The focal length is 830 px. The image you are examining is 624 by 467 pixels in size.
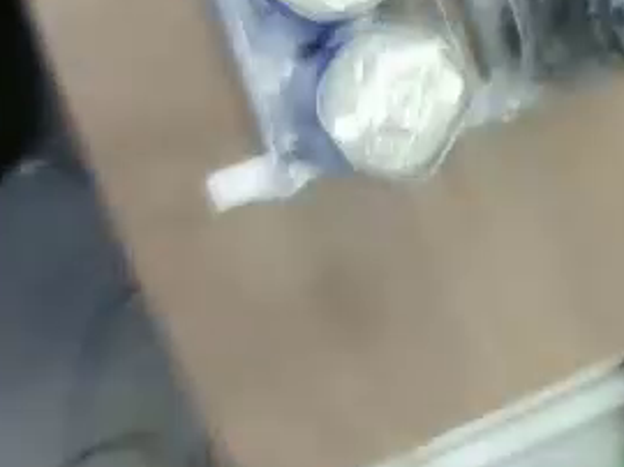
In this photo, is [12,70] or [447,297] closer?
[447,297]

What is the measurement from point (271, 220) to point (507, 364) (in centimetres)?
14.4

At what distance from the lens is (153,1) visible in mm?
385

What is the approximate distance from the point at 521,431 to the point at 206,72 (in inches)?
13.52

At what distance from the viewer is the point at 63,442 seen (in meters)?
1.336

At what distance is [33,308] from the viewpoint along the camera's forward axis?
4.288 ft

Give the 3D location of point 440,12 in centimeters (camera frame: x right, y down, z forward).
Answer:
(6.2, -10.9, 39.8)

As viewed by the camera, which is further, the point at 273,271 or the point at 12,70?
the point at 12,70

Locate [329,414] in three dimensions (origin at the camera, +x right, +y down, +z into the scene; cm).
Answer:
(0.8, 9.2, 41.8)

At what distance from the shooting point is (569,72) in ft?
1.140

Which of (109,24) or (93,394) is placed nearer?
(109,24)

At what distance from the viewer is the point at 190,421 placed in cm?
135.0

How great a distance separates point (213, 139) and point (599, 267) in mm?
211

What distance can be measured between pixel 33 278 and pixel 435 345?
3.348 feet

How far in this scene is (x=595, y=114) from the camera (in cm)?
41.5

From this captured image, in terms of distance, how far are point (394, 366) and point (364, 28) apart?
210 millimetres

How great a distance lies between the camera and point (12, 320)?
1.305m

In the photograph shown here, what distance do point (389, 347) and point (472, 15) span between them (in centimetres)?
17.2

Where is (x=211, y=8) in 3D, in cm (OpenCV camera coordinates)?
(-4.9, -10.7, 38.7)

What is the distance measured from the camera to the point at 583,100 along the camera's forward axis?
41.3cm

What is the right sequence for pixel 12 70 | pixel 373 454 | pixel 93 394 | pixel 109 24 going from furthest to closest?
pixel 93 394 → pixel 12 70 → pixel 373 454 → pixel 109 24

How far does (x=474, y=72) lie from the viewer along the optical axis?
403mm

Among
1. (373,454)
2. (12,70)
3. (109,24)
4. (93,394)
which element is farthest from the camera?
(93,394)
